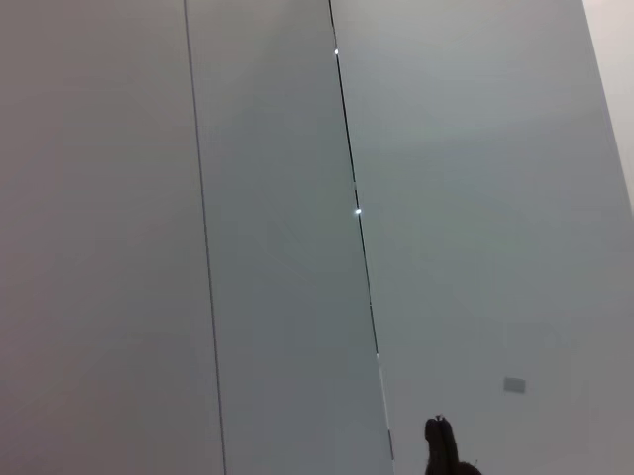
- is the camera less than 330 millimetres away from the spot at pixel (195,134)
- No.
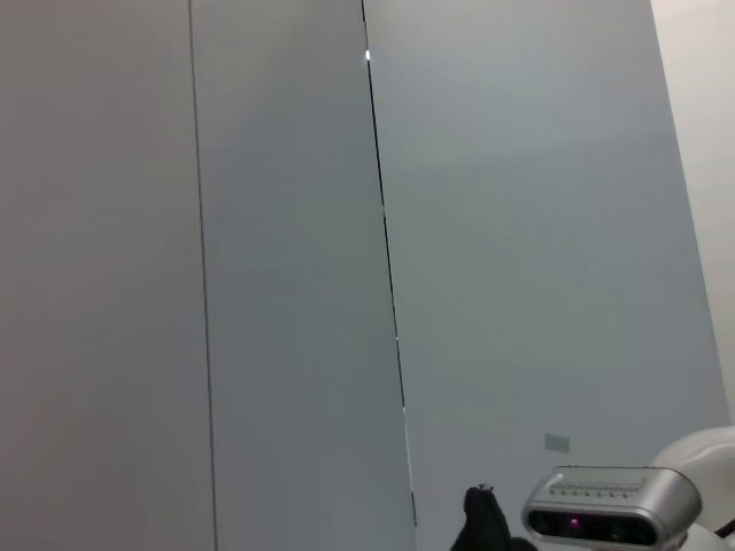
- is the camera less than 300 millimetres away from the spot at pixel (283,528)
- No.
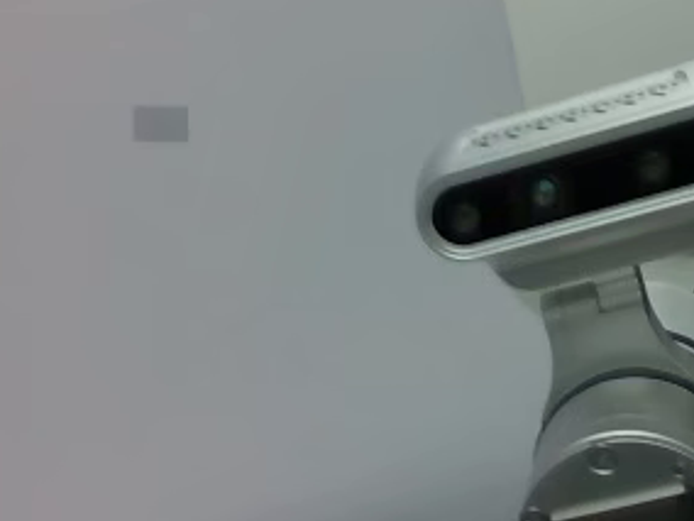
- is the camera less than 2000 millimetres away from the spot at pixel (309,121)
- Yes.
